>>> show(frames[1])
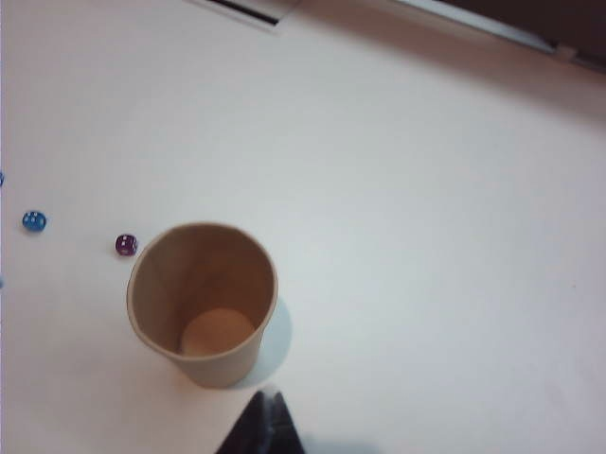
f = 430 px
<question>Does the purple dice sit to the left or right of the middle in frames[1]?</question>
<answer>left</answer>
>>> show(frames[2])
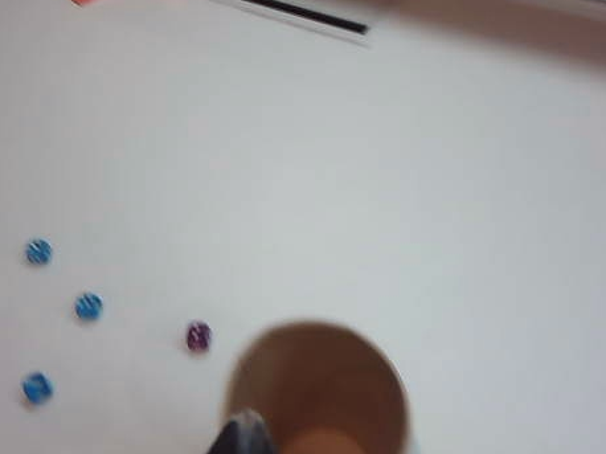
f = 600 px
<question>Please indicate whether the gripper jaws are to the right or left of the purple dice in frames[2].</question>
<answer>right</answer>
